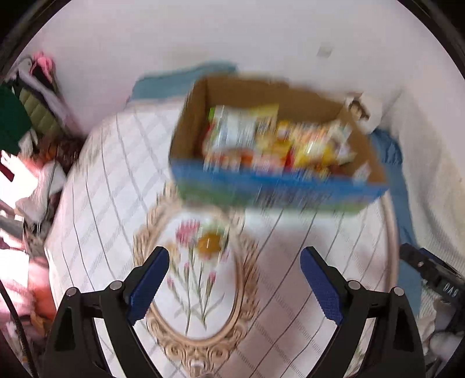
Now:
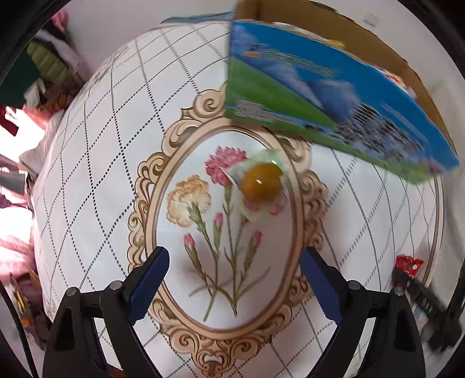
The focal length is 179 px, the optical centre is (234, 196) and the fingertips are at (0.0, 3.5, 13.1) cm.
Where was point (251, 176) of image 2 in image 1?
[204, 237]
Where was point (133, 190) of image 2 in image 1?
[132, 251]
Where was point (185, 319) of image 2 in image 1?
[173, 332]
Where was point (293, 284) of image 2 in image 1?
[242, 308]
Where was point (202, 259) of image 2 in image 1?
[179, 292]
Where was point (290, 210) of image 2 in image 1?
[233, 257]
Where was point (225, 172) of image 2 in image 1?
[188, 236]
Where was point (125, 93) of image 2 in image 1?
[117, 182]
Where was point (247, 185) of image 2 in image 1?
[202, 243]
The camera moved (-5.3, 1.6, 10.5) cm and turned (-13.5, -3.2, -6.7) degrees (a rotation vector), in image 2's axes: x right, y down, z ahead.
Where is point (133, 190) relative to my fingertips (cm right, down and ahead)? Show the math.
Match in image 1: (132, 251)
Lens distortion: too large to triangulate
Depth ≈ 17.2 cm
Right of the camera ≈ -10.9 cm
Down from the camera ≈ -0.7 cm
From the fingertips = (right, down, depth) - fingertips = (-10.9, -0.7, 17.2) - (0.0, 3.5, 13.1) = (-10.9, -4.2, 4.1) cm
Would closing now pinch that exact spot? no
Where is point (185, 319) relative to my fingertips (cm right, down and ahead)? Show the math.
Match in image 1: (173, 332)
Lens distortion: too large to triangulate
Depth ≈ 15.9 cm
Right of the camera ≈ -5.4 cm
Down from the camera ≈ 13.5 cm
From the fingertips = (right, down, depth) - fingertips = (-5.4, 13.5, 15.9) - (0.0, 3.5, 13.1) = (-5.4, 10.0, 2.8) cm
Would closing now pinch that exact spot? no
